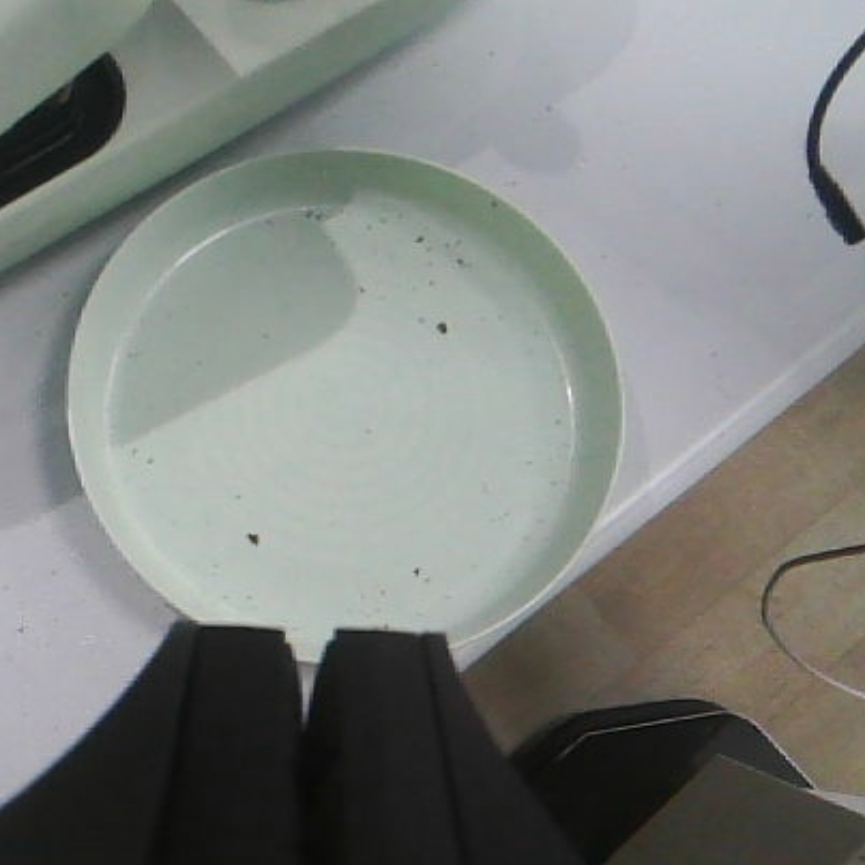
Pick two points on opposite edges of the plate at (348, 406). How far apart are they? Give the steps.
Real size ≈ 18.3 cm
Edge pixels: (72, 429), (617, 377)
Size in the image = √((617 - 72)² + (429 - 377)²) = 547 px
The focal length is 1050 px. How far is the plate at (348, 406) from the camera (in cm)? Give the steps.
Depth = focal length · real size / size in the image = 1050 · 18.3 / 547 = 35.1 cm
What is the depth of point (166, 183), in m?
0.388
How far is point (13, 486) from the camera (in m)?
0.352
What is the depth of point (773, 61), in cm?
42.8
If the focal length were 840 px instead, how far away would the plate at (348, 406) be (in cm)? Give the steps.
Depth = focal length · real size / size in the image = 840 · 18.3 / 547 = 28.1 cm
